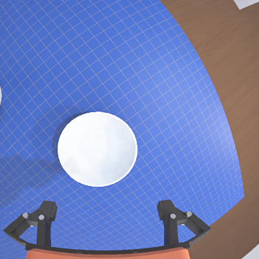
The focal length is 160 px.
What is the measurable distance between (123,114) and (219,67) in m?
1.179

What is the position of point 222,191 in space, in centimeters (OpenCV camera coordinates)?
(29.3, 18.2, 41.5)

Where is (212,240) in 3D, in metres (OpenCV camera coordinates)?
(1.223, 1.491, 1.666)

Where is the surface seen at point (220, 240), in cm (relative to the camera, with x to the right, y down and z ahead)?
(139.3, 155.1, 171.3)

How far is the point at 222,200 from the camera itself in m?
0.427

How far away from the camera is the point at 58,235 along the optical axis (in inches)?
13.76

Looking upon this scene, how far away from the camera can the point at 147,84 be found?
0.992ft

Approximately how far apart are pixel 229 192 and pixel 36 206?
1.842ft

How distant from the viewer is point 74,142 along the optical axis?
0.962 feet

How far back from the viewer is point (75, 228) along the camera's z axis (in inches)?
13.85

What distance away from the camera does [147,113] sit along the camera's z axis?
0.315 m

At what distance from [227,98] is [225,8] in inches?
33.40

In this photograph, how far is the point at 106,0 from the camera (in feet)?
0.814

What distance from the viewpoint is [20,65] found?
9.69 inches

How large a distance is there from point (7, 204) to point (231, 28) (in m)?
1.819

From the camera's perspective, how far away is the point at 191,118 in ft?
1.103

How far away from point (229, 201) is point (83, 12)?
0.656m

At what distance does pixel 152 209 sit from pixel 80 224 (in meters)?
0.190
